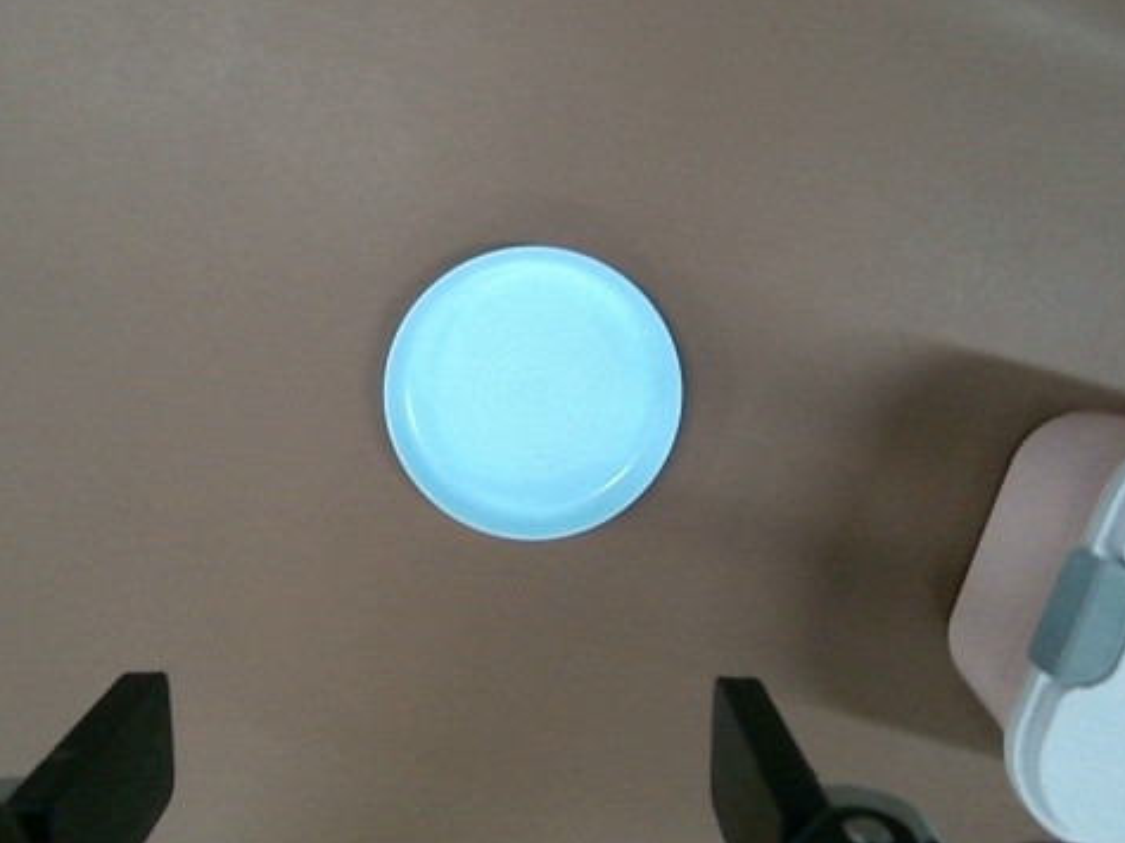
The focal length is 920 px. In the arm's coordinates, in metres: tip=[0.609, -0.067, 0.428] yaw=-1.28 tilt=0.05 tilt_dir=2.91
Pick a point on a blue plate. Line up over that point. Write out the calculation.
Blue plate: pixel (535, 393)
Spot straight below the gripper: (500, 389)
Offset right in the picture ≈ 0.022 m
Offset up in the picture ≈ -0.002 m
Picture right, in the arm's axes = (cos(yaw), sin(yaw)) = (cos(-1.28), sin(-1.28)) = (0.287, -0.958)
Picture up, in the arm's axes = (-sin(yaw), cos(yaw)) = (0.958, 0.287)
Move = offset right × picture right + offset up × picture up = 0.022 × (0.287, -0.958) + (-0.002) × (0.958, 0.287) = (0.004, -0.022) m
Goal = tip + move = (0.609, -0.067) + (0.004, -0.022) = (0.613, -0.089) m
Distance to move = √(0.004² + (-0.022)²) = 0.022 m
Lined up already (within 0.02 m)? 0.022 ≥ 0.02, so no
